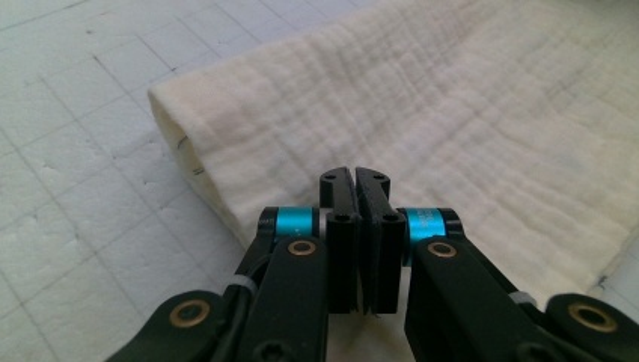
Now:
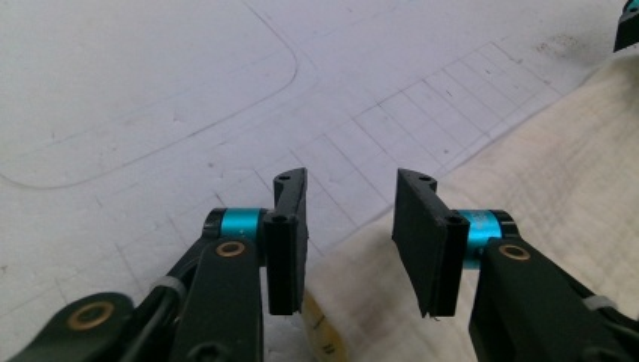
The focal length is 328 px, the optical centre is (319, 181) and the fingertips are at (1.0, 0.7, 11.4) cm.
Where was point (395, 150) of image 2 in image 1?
[291, 16]
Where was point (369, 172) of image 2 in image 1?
[263, 34]
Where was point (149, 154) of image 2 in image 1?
[19, 23]
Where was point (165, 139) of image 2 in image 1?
[37, 10]
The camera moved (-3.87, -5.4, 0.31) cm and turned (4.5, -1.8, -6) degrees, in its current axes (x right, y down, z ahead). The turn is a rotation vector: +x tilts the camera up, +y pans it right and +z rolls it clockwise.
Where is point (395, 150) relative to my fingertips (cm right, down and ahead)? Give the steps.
Same point in image 1: (291, 16)
Lens distortion: small
Corrected for the turn = (291, 16) rotated by (-4.5, 1.8, 6) degrees = (318, 46)
Disparity in y = 46 − 150 = -104 px
Pixels from centre = 46 − 181 = -135 px
Depth = (focal length × move down − pixels from centre × move ahead) / disparity = (328 × (-5.4) − (-135) × 0.31) / (-104) = (-1771.2 − (-41.85)) / (-104) = -1729.35 / (-104) = 16.6 cm
Right of the camera = (x − centre x) × depth / focal length = (395 − 319) × 16.6 / 328 = 3.8 cm
Down from the camera = (y − centre y) × depth / focal length = (150 − 181) × 16.6 / 328 = -1.6 cm
Offset = (right, down, depth) − fingertips = (3.8, -1.6, 16.6) − (1.0, 0.7, 11.4) = (2.8, -2.3, 5.2) cm
If I closed now, would that point be between the fingertips? no
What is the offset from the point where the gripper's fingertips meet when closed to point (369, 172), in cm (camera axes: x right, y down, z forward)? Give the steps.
Same point in image 1: (263, 34)
Lens distortion: small
Corrected for the turn = (263, 34) rotated by (-4.5, 1.8, 6) degrees = (289, 60)
Disparity in y = 60 − 172 = -112 px
Pixels from centre = 60 − 181 = -121 px
Depth = (focal length × move down − pixels from centre × move ahead) / disparity = (328 × (-5.4) − (-121) × 0.31) / (-112) = (-1771.2 − (-37.51)) / (-112) = -1733.69 / (-112) = 15.5 cm
Right of the camera = (x − centre x) × depth / focal length = (369 − 319) × 15.5 / 328 = 2.4 cm
Down from the camera = (y − centre y) × depth / focal length = (172 − 181) × 15.5 / 328 = -0.4 cm
Offset = (right, down, depth) − fingertips = (2.4, -0.4, 15.5) − (1.0, 0.7, 11.4) = (1.4, -1.1, 4.1) cm
If I closed now, would that point be between the fingertips? no
